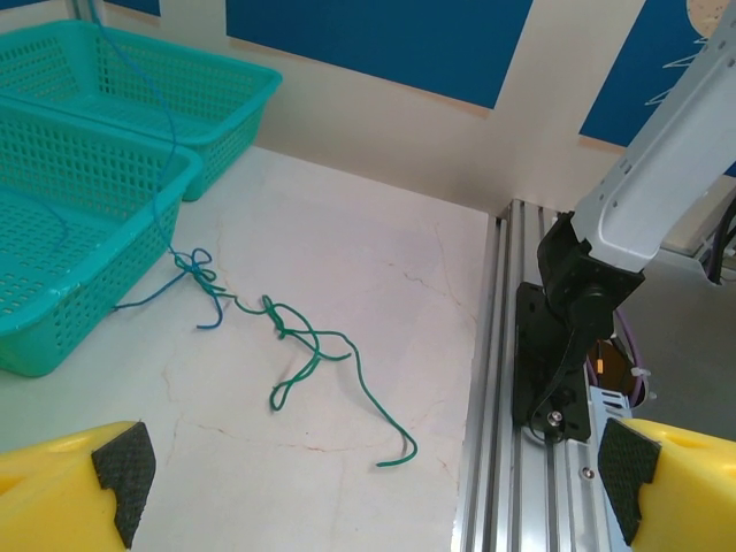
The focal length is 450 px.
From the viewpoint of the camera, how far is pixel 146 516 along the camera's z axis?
11.98 inches

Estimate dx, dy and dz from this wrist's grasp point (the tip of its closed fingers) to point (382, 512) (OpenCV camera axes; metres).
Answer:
(0.009, 0.141, 0.240)

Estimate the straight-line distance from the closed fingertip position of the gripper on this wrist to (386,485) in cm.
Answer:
28.6

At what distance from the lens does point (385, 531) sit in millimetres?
324

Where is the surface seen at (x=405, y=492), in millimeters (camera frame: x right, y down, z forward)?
(28, 168, 347)

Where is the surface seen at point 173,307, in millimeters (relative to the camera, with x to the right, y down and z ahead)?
(-191, 31, 439)

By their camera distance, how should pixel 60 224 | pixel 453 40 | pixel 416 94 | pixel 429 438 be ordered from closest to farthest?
pixel 429 438
pixel 60 224
pixel 453 40
pixel 416 94

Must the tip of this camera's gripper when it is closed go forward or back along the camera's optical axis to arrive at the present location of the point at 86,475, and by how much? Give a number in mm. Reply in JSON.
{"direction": "back", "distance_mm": 18}

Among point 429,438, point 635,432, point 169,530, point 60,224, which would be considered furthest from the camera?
point 60,224

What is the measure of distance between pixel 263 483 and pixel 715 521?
0.321 meters

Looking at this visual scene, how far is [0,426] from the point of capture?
330 mm

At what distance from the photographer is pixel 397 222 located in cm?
61.2

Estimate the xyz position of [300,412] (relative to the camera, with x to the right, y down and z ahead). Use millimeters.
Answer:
(-57, 116, 382)

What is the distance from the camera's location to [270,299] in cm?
46.8

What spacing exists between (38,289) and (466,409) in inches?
16.33

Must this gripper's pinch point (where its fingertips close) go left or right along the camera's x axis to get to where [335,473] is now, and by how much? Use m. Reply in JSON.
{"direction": "left", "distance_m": 0.027}

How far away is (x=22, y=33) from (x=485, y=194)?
69.2 cm

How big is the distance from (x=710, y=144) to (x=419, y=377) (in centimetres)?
28.8

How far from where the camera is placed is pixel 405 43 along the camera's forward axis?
623 millimetres

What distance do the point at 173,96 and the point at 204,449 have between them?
1.882 ft

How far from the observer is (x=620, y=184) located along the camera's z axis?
33.8 centimetres

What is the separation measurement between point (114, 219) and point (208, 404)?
26.3cm

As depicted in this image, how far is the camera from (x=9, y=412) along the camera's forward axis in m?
0.338

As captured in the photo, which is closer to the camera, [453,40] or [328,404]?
[328,404]

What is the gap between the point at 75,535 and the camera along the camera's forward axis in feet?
0.238

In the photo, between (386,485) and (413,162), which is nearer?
(386,485)

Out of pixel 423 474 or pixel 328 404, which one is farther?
pixel 328 404
